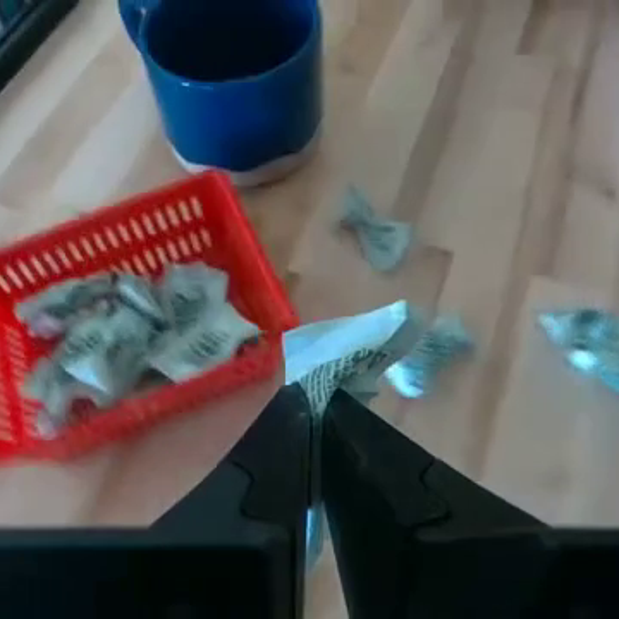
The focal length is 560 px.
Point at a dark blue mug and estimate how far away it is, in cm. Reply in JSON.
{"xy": [232, 50], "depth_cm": 36.7}
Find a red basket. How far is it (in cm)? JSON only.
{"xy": [179, 224], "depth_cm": 31.4}
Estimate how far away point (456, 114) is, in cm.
37.6
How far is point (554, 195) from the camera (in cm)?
33.9
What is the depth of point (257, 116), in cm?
30.9
